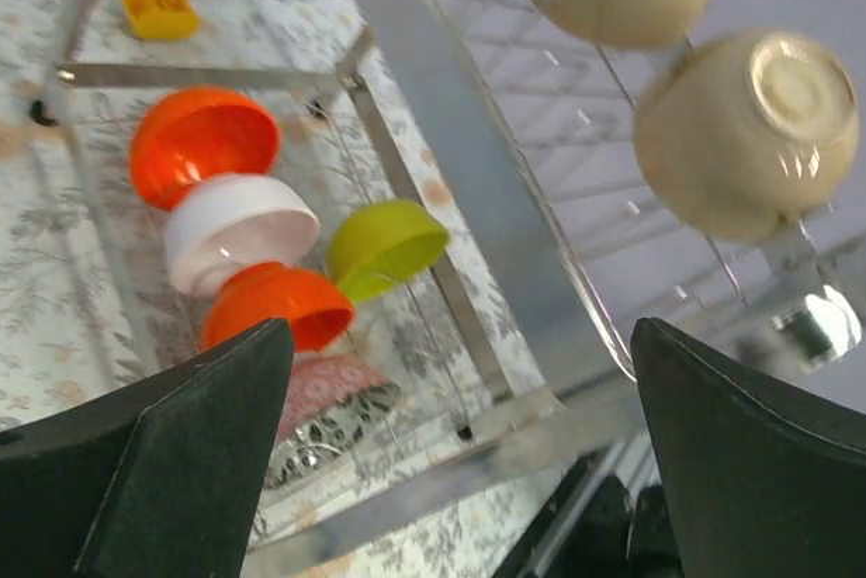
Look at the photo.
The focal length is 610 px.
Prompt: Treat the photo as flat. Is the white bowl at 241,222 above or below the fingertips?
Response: above

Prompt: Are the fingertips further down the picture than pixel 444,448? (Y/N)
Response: N

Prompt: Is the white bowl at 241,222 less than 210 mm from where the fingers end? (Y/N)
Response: N

